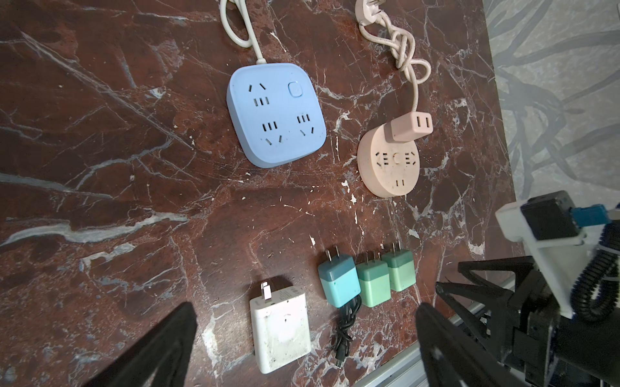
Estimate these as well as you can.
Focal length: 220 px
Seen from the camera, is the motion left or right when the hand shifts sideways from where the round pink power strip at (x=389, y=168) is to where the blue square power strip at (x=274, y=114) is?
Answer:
left
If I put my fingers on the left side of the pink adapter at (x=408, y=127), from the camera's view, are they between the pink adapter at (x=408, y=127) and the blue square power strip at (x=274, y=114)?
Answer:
yes
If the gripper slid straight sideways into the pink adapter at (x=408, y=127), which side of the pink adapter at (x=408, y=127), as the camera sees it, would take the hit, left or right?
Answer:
left
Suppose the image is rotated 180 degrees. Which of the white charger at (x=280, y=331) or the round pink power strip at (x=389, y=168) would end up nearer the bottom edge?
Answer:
the round pink power strip
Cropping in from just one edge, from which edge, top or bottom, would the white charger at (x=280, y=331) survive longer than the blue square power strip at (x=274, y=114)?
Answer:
top
